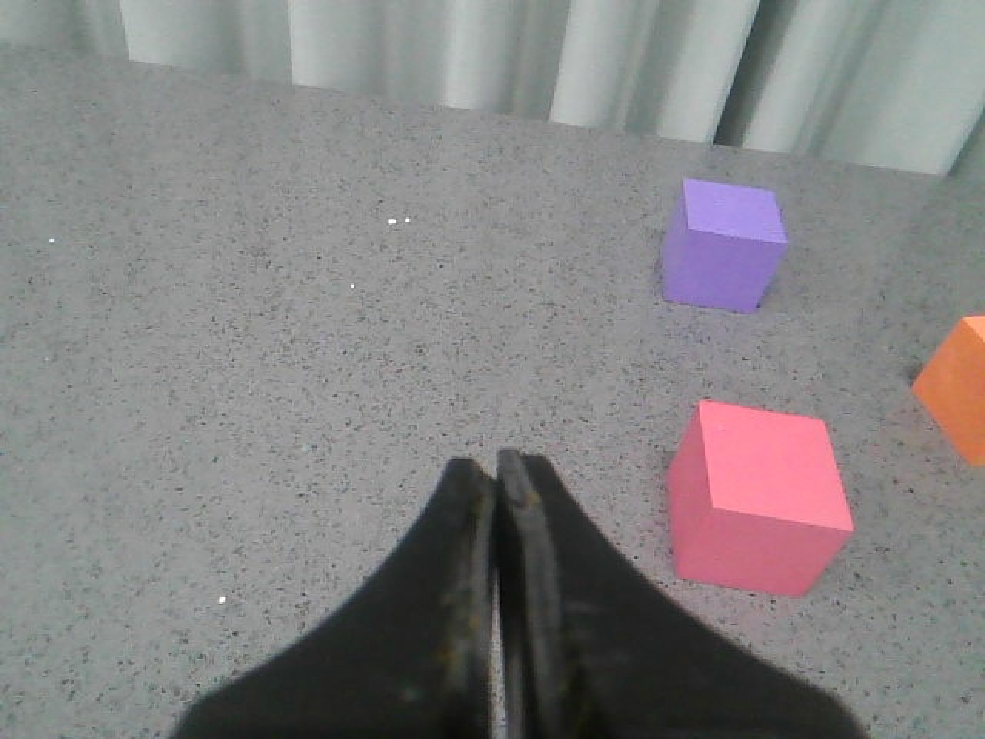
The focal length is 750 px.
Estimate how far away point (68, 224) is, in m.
0.492
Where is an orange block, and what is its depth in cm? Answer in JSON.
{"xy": [948, 385], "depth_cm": 43.4}
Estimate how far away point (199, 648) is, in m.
0.310
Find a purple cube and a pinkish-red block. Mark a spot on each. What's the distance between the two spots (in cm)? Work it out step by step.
Purple cube: at (727, 237), depth ~ 45.9 cm
Pinkish-red block: at (761, 516), depth ~ 31.4 cm
Offset across the image ~ 13.8 cm
Depth offset = 45.9 - 31.4 = 14.5 cm
Total distance = sqrt(offset across the image**2 + depth offset**2) = sqrt(13.8**2 + 14.5**2) = 20.0 cm
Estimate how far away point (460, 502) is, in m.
0.103
